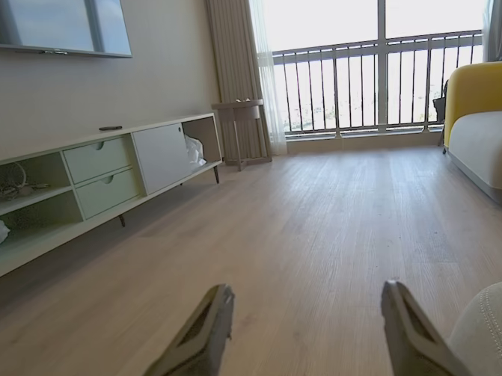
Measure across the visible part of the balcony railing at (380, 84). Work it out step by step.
Physical size: about 75.1 cm
Endpoints: (376, 40), (385, 130)
Size in the image = sqrt((385 - 376)^2 + (130 - 40)^2) = 90 px
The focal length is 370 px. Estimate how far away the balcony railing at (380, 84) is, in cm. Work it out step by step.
Distance from the camera = focal length * physical size / size in the image = 370 * 75.1 / 90 = 308.7 cm
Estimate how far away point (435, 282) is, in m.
1.159
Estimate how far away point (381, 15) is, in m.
3.003
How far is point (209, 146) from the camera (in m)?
2.578
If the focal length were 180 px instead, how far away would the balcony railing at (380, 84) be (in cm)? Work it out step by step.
Distance from the camera = focal length * physical size / size in the image = 180 * 75.1 / 90 = 150.2 cm
